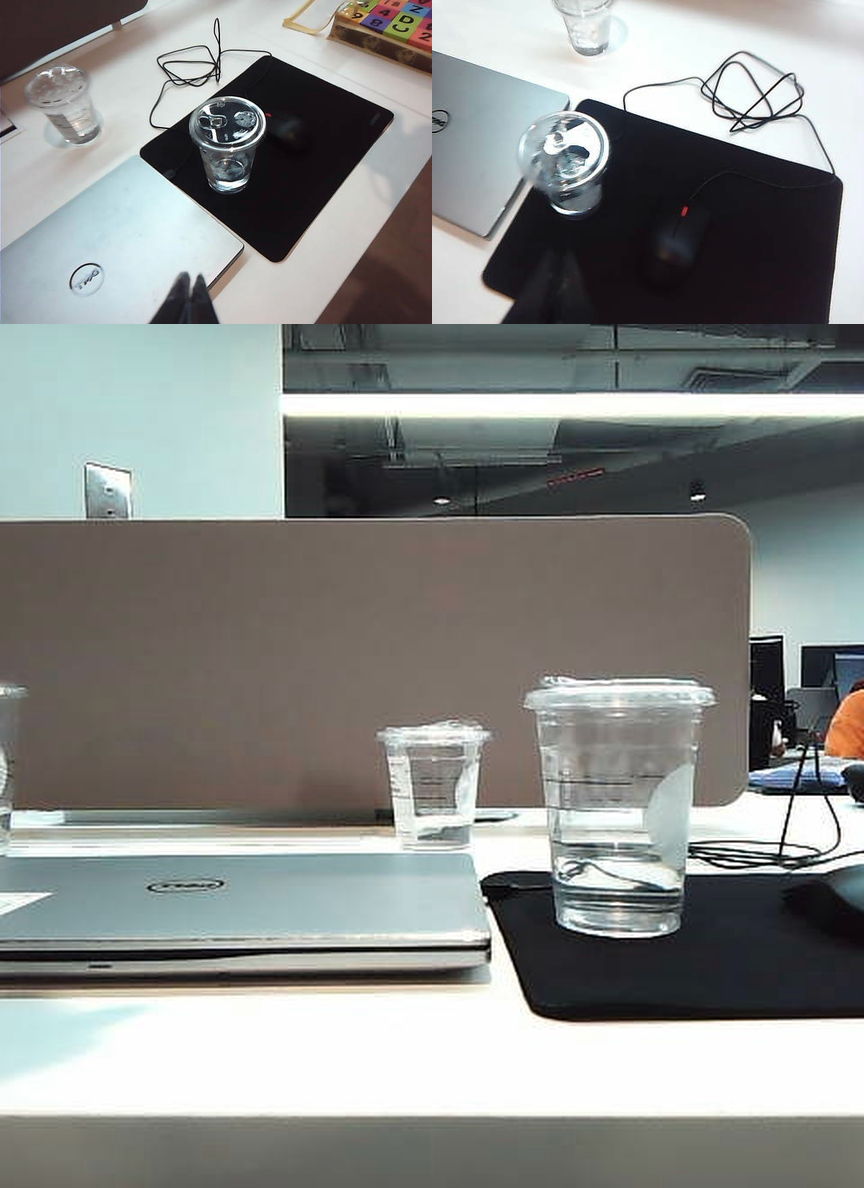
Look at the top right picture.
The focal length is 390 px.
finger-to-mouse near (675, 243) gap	366 millimeters
